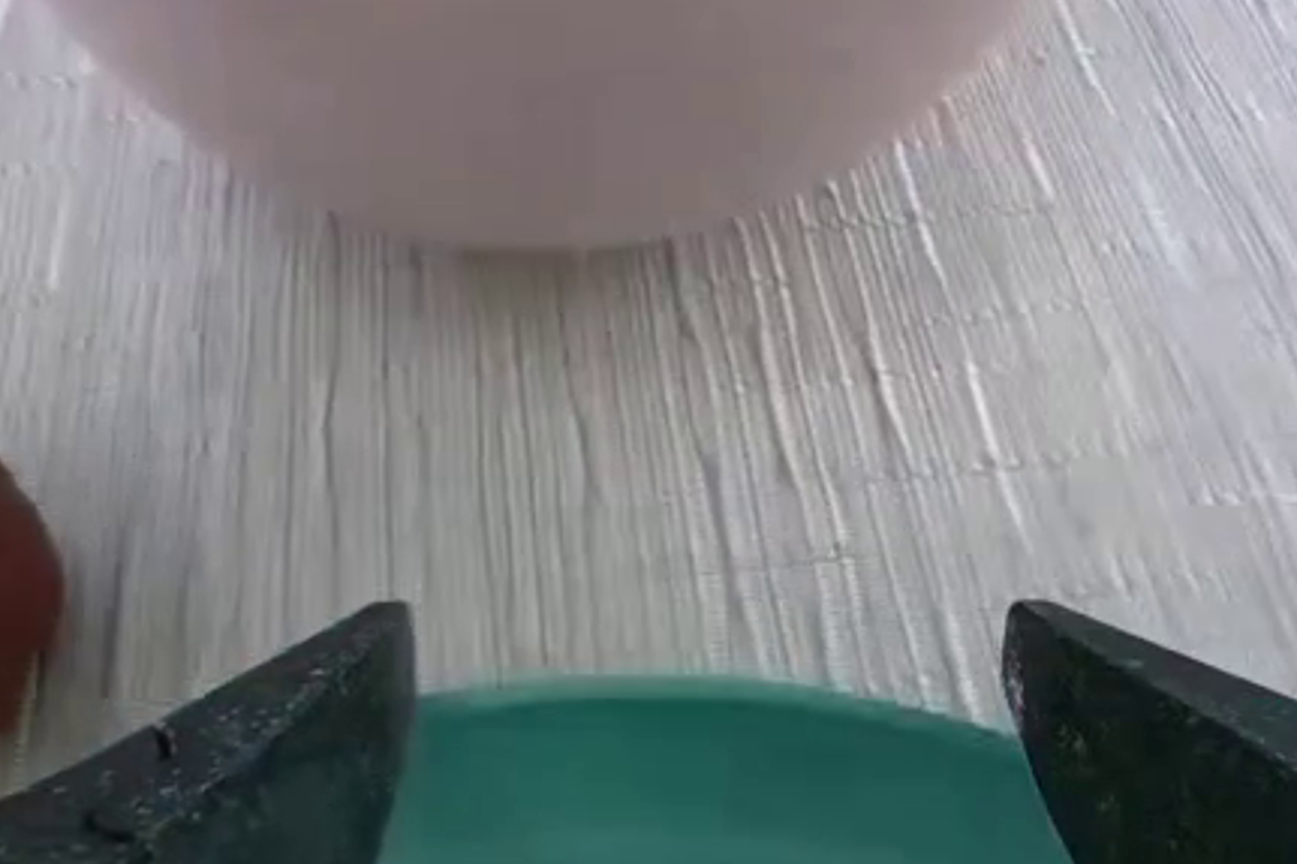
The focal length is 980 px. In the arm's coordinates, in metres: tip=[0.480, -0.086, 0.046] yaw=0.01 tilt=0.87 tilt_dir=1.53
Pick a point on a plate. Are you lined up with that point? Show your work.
Plate: pixel (684, 844)
Where the gripper would land if it went straight down: (681, 731)
Offset right in the image: about 0.000 m
Offset up in the image: about -0.014 m
Image right, in the arm's axes = (cos(yaw), sin(yaw)) = (cos(0.01), sin(0.01)) = (1.000, 0.010)
Image up, in the arm's axes = (-sin(yaw), cos(yaw)) = (-0.010, 1.000)
Move = offset right * image right + offset up * image up = 0.000 * (1.000, 0.010) + (-0.014) * (-0.010, 1.000) = (0.000, -0.014) m
Target = tip + move = (0.480, -0.086) + (0.000, -0.014) = (0.480, -0.100) m
Length of the move = sqrt(0.000^2 + (-0.014)^2) = 0.014 m
Lined up (within 0.02 m)? 0.014 < 0.02, so yes
